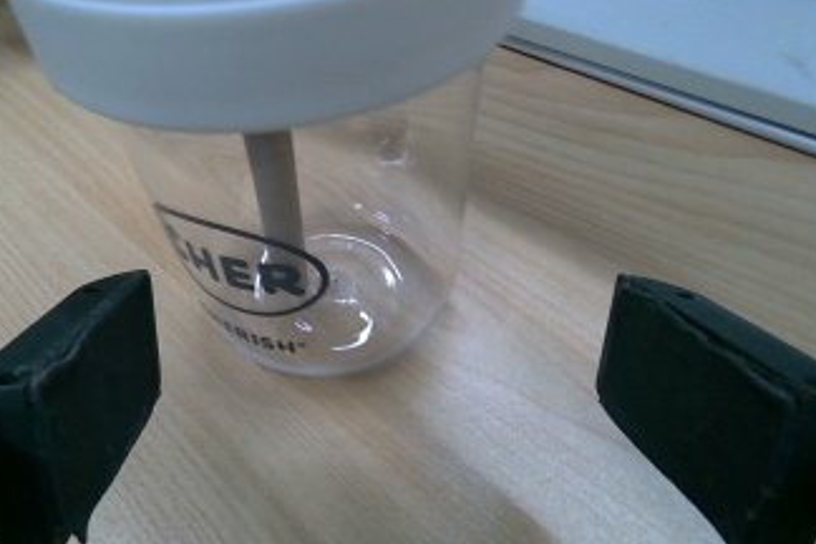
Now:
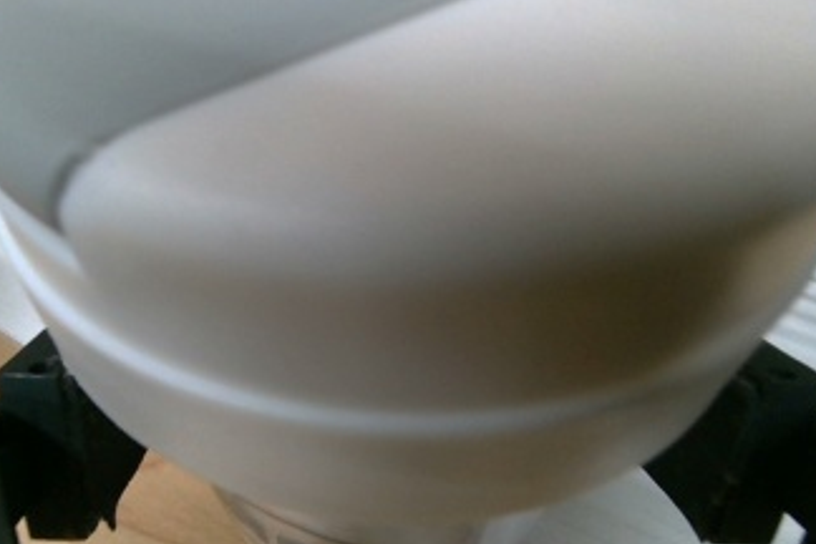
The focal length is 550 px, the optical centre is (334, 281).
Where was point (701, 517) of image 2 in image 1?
on the gripper
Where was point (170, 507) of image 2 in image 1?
[552, 87]
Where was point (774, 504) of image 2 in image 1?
on the gripper
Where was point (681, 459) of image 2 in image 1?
on the gripper
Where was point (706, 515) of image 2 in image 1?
on the gripper
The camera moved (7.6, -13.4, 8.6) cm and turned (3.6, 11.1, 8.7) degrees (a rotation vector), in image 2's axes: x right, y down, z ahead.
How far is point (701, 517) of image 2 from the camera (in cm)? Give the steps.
Same point in image 1: it moves with the camera, so can't triangulate
Depth by eye ≈ 7.5 cm
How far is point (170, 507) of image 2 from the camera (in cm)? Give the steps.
Same point in image 1: (552, 87)
Lens distortion: small
Corrected for the turn = (552, 87) rotated by (-3.6, -11.1, -8.7) degrees = (407, 113)
Disparity in y = 113 - 507 = -394 px
Pixels from centre = 113 - 281 = -168 px
Depth = (focal length · move down - pixels from centre · move ahead) / disparity = (550 · (-13.4) - (-168) · 8.6) / (-394) = (-7370 - (-1444.8)) / (-394) = -5925.2 / (-394) = 15.0 cm
